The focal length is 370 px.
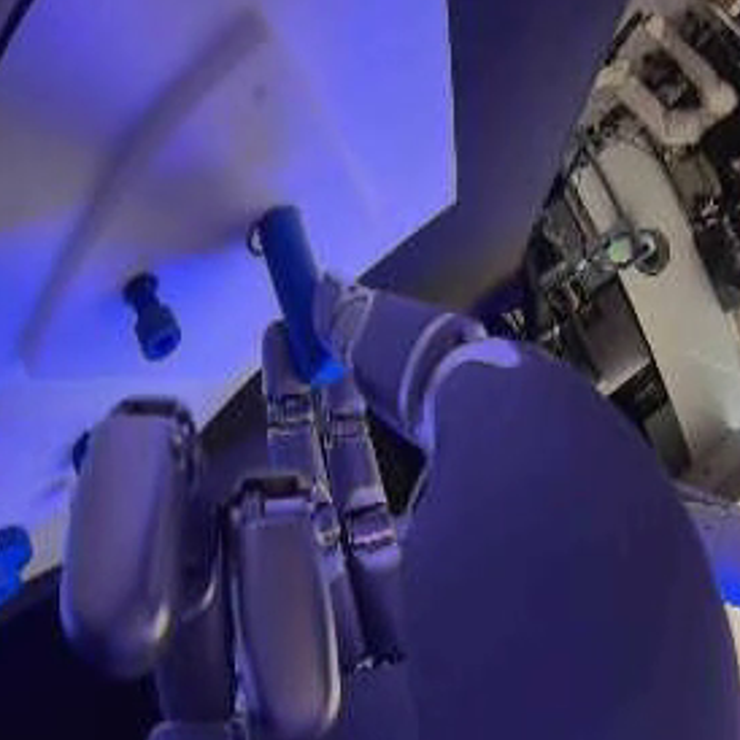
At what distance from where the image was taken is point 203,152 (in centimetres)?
8.9

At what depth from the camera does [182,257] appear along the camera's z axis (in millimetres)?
114

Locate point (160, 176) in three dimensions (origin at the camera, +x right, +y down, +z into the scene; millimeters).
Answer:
(-55, -41, 85)

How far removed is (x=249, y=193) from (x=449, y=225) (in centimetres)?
17.3

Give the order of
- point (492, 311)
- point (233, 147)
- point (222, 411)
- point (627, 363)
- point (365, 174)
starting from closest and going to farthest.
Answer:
point (233, 147), point (365, 174), point (222, 411), point (492, 311), point (627, 363)

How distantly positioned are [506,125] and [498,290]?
41.0 cm

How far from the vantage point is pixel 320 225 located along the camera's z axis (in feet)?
0.511

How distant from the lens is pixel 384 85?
112mm

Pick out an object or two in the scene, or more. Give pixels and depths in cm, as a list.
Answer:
- thin blue peg (290, 284): 12.7 cm

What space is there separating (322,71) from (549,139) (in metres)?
0.193

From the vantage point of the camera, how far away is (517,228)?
360 mm

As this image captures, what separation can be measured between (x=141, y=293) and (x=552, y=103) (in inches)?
8.57

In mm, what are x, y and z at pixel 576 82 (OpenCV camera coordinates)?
(112, -141, 169)

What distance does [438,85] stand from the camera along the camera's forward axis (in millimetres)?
126

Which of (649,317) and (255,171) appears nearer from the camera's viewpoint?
(255,171)

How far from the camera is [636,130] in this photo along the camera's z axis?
2.035 m

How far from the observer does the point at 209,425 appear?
0.271 meters

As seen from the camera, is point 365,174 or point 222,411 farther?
point 222,411
